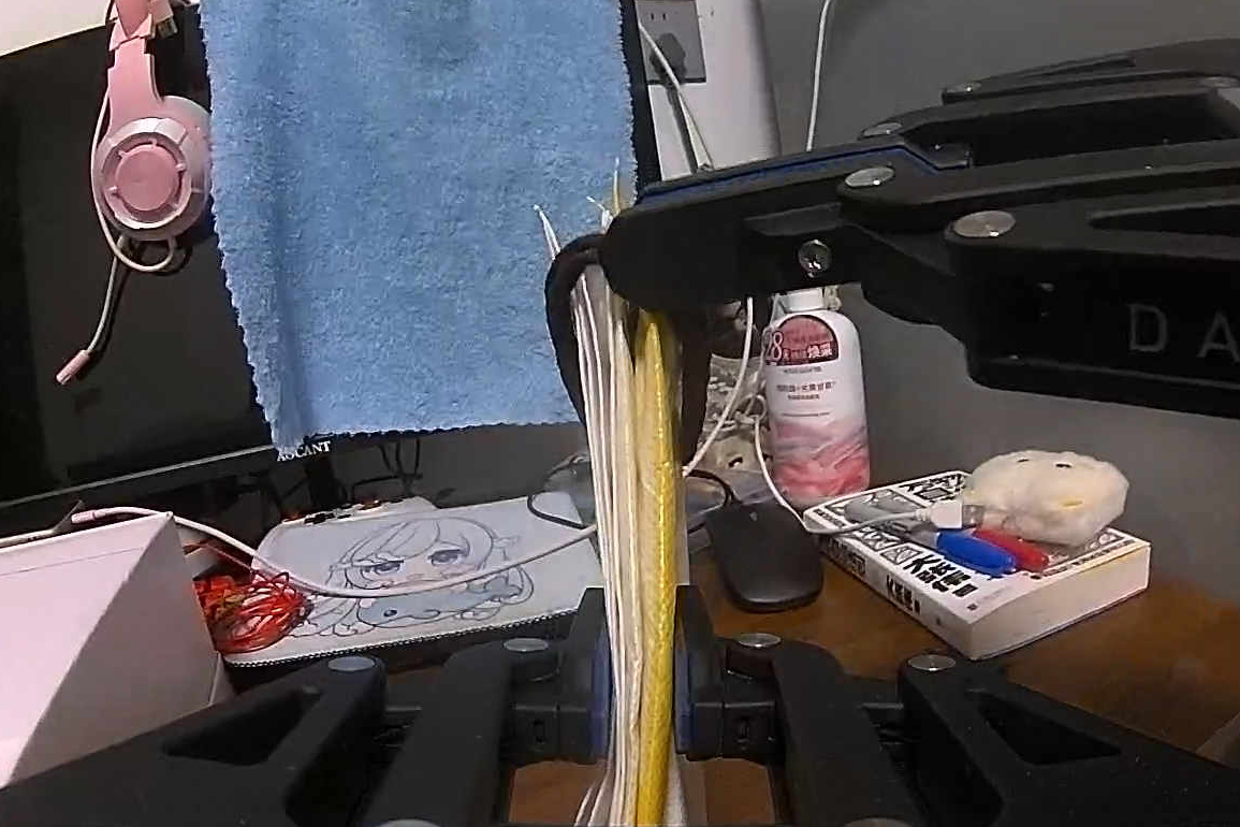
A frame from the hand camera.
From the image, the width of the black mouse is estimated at 6.1cm.
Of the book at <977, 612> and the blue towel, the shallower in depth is the book.
